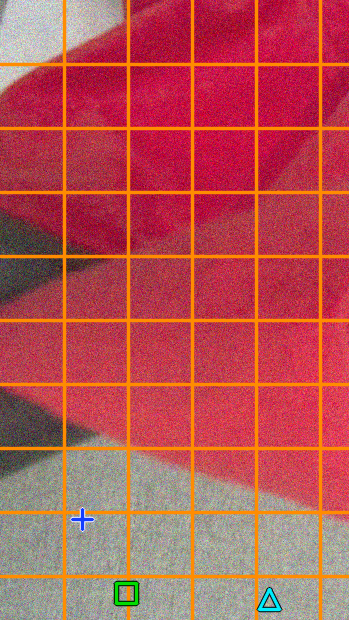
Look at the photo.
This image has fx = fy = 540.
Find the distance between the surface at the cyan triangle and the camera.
The distance from the camera to the surface at the cyan triangle is 20.8cm.

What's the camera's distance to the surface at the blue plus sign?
The surface at the blue plus sign lies at roughly 20.4cm from the camera.

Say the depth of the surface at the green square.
Along the camera's viewing axis, the surface at the green square is 20.9cm out.

